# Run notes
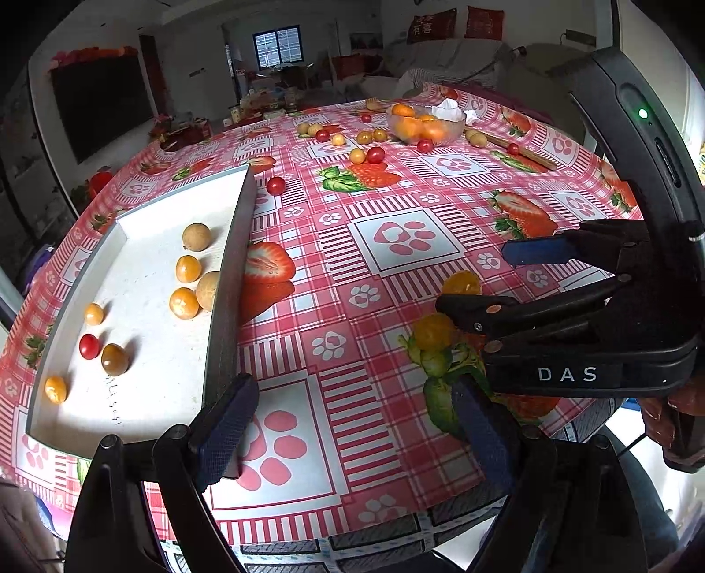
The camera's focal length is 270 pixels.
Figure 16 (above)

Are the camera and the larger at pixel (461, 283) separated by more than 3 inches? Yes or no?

yes

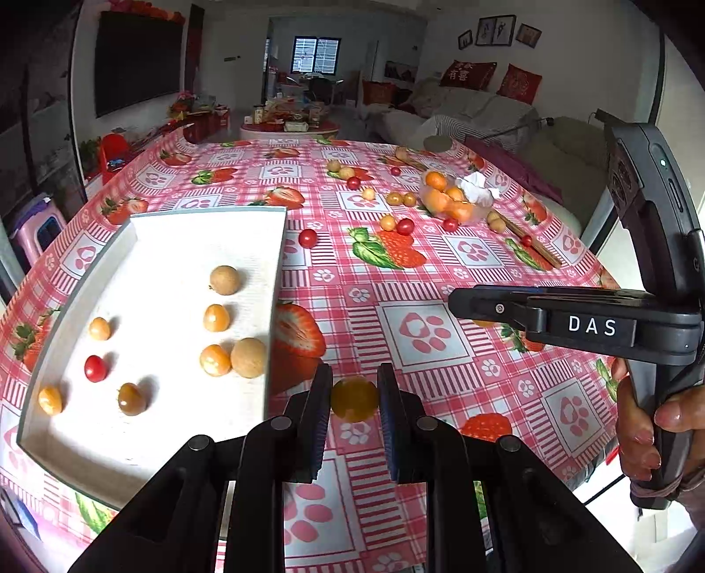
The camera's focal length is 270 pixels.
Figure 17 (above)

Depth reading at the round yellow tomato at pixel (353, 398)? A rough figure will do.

about 4 inches

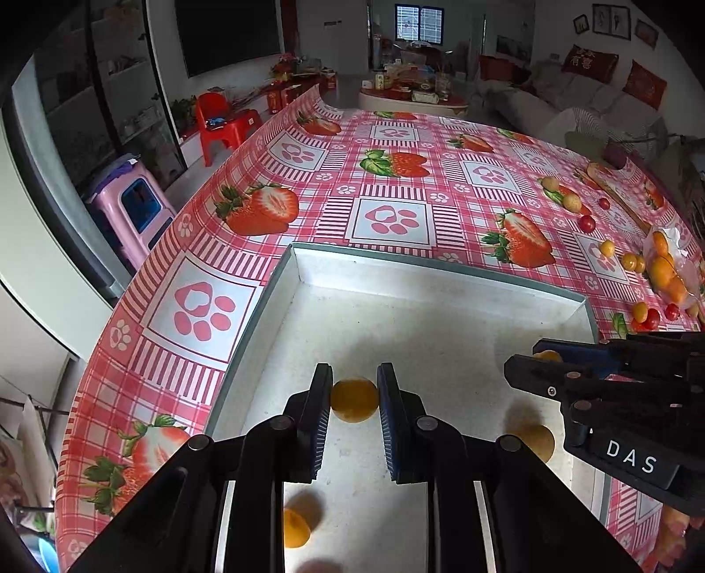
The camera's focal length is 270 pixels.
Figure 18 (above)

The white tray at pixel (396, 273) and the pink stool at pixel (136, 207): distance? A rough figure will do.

about 51 inches

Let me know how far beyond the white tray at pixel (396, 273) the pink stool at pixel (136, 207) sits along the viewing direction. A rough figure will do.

about 28 inches

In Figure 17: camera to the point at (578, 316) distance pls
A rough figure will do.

about 3 inches

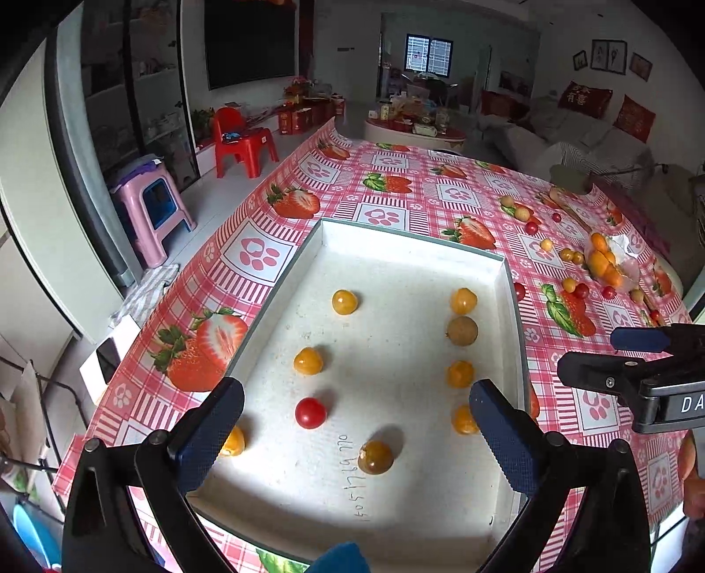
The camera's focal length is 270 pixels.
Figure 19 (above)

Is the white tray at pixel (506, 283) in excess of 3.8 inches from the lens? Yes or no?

yes

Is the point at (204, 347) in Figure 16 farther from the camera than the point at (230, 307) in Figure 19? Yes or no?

no

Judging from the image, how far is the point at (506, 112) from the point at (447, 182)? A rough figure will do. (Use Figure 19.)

about 136 inches

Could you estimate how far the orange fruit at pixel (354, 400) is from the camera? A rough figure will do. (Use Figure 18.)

about 4 inches

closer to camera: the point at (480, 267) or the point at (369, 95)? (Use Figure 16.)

the point at (480, 267)

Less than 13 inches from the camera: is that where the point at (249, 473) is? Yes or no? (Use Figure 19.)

yes

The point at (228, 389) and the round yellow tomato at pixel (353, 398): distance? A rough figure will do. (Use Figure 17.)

about 4 inches

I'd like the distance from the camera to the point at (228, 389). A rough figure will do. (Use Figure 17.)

about 6 inches

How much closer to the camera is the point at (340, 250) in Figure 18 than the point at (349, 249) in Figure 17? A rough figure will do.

5 inches

